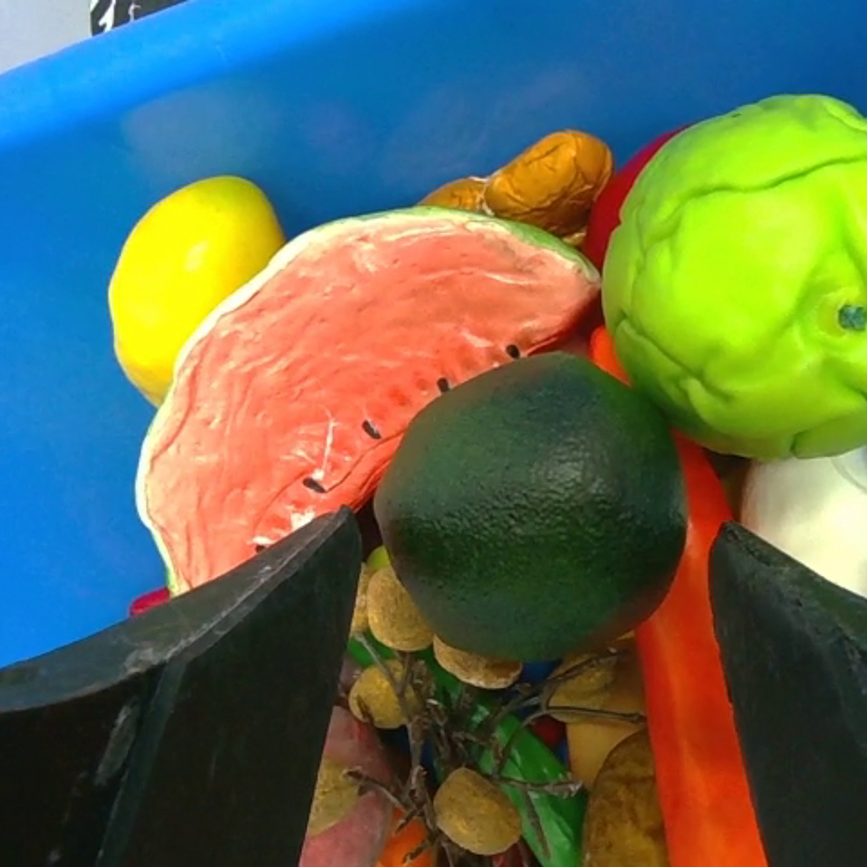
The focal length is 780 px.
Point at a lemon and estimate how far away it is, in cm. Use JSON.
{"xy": [206, 235], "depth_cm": 20.9}
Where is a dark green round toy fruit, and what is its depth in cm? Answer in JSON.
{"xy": [530, 504], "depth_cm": 12.3}
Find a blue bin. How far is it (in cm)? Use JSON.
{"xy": [354, 100], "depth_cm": 18.8}
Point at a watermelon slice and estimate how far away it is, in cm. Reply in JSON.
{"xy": [403, 298], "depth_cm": 18.2}
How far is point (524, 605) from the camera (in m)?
0.127
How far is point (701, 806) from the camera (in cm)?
16.1
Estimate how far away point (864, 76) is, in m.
0.164
